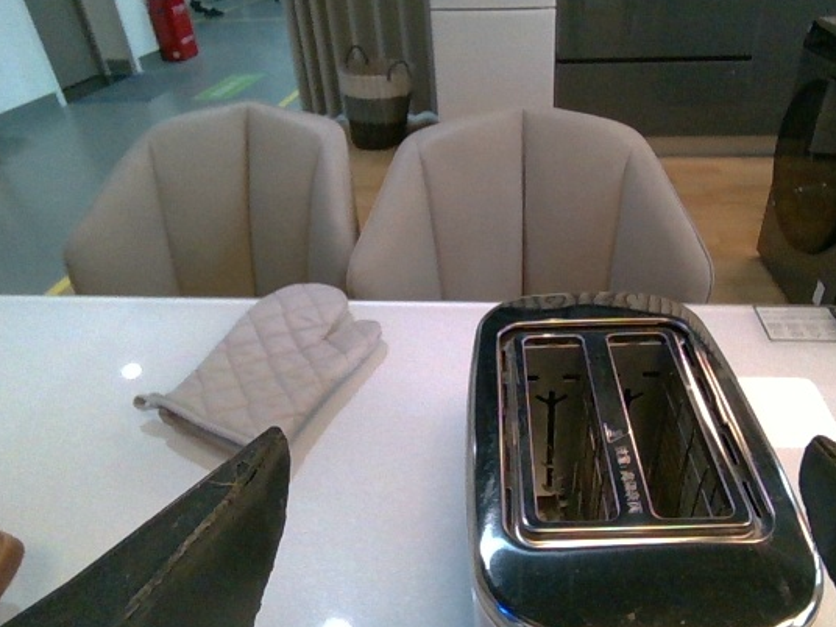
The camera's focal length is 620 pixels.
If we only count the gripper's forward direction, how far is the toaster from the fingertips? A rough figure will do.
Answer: Approximately 4 inches.
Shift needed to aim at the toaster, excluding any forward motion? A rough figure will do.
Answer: Right: 2 inches / down: 6 inches.
